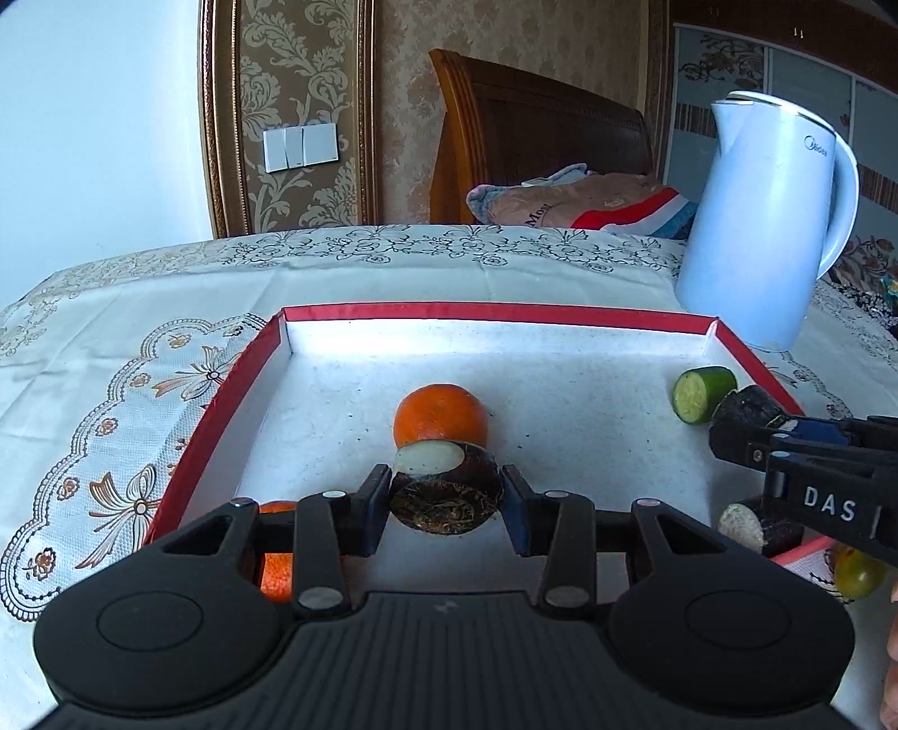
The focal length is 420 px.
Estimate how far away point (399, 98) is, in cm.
92.5
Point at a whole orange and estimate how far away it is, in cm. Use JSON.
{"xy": [447, 411], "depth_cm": 18.1}
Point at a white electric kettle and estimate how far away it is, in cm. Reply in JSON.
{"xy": [765, 234], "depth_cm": 27.3}
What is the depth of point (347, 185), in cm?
88.9
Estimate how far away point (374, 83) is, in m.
0.81
